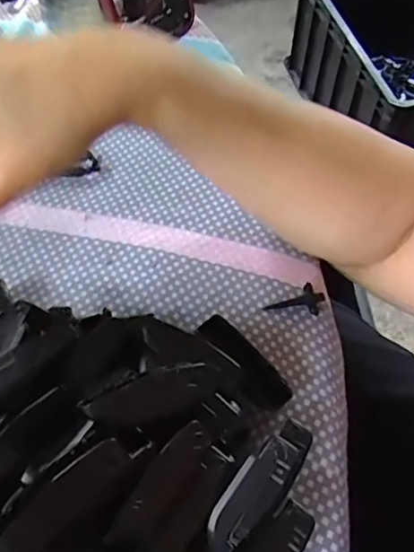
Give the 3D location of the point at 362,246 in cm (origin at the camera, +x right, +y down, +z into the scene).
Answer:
(8.3, -1.6, 29.4)

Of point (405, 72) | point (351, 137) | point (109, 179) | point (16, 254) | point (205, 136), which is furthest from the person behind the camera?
point (405, 72)

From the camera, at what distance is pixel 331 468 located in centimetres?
25.4

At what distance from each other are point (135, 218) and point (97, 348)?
101mm

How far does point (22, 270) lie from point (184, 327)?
10.1 cm

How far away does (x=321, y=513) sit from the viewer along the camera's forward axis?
24.3cm

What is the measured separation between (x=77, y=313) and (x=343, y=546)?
0.169m

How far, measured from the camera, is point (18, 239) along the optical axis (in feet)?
1.036

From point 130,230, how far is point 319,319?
122 millimetres

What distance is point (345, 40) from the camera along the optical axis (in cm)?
124.3

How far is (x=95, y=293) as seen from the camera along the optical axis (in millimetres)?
296

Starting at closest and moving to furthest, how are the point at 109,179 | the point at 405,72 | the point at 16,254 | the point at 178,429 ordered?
the point at 178,429
the point at 16,254
the point at 109,179
the point at 405,72

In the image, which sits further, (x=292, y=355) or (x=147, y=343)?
(x=292, y=355)

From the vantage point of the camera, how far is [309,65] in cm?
150.5

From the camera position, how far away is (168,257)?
1.017 feet

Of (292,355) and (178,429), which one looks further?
(292,355)

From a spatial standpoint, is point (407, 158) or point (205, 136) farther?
point (407, 158)

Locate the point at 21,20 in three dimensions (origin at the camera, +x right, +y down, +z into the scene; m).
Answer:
(-0.159, -0.220, 0.435)

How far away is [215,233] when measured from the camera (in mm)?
322

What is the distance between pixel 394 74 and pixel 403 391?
1.171m

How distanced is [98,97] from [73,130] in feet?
0.053

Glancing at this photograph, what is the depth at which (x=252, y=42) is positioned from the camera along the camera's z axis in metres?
1.728

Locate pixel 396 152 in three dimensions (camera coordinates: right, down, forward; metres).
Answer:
(0.103, -0.068, 0.299)
